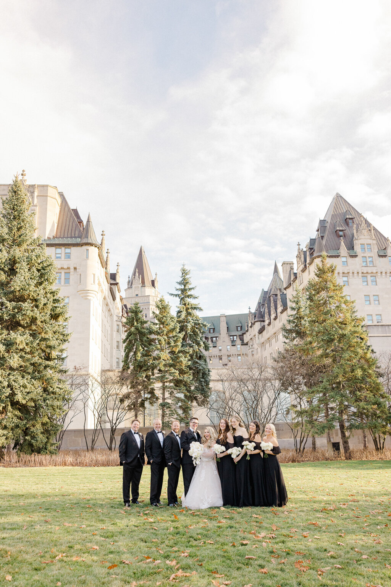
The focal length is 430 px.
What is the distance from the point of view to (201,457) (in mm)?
9969

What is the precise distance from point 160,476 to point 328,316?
20635mm

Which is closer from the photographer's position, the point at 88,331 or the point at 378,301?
the point at 88,331

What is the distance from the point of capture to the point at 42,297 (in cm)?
2388

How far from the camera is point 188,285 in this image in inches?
1535

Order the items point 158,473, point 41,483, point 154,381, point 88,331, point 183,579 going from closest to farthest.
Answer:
point 183,579 < point 158,473 < point 41,483 < point 154,381 < point 88,331

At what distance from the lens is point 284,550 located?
20.3 feet

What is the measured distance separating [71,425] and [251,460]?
120ft

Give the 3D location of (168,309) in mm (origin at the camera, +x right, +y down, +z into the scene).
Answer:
(-2241, 1367, 36156)

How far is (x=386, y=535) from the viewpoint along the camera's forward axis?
6.98 meters

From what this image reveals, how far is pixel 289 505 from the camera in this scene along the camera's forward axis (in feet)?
32.5

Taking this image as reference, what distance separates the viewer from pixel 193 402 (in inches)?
1697

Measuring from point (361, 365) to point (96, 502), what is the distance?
66.1 feet

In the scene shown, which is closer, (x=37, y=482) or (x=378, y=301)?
(x=37, y=482)

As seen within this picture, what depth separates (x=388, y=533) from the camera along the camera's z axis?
280 inches

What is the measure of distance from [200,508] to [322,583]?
16.2ft

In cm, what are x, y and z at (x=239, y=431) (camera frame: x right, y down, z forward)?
(107, 330, 1041)

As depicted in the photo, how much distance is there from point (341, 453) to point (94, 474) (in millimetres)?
15496

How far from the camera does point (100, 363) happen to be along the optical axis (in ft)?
175

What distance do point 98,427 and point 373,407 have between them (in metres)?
29.1

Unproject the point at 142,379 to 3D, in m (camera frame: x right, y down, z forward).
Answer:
(-4.16, 6.76, 34.19)

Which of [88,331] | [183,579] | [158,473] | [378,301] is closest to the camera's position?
[183,579]

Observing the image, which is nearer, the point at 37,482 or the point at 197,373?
the point at 37,482
